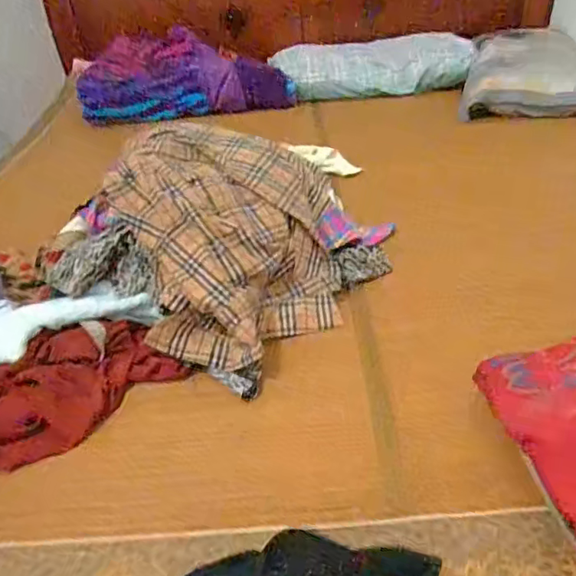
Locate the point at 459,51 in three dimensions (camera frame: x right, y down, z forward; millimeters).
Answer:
(549, -758, 1754)

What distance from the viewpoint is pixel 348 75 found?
5.903 feet

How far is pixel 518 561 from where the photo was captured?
1.689ft

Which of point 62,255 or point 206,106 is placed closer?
point 62,255

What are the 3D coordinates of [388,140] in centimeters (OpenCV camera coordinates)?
(30.0, -43.9, 162.6)

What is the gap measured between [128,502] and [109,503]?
0.070 ft

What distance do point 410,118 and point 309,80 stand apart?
353 millimetres

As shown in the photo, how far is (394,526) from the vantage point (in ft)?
1.809

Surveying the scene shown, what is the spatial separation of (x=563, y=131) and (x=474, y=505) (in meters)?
1.063

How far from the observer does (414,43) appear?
69.88 inches

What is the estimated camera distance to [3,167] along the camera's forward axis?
1.603m

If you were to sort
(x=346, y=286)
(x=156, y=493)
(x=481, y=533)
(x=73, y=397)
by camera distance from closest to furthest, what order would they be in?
(x=481, y=533) → (x=156, y=493) → (x=73, y=397) → (x=346, y=286)

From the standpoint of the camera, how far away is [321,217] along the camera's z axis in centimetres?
92.5

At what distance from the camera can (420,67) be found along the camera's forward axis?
179.5cm

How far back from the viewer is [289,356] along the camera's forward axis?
2.447ft

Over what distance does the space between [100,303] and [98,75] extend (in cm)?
118.1

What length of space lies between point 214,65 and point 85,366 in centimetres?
129.4

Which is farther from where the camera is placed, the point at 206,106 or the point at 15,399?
the point at 206,106

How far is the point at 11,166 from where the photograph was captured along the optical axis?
1.612 m

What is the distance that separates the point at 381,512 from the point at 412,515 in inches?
1.23

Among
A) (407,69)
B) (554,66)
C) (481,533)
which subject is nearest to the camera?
(481,533)

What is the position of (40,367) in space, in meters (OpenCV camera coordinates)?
(-0.328, 0.105, 0.725)

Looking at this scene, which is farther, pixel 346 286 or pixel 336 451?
pixel 346 286
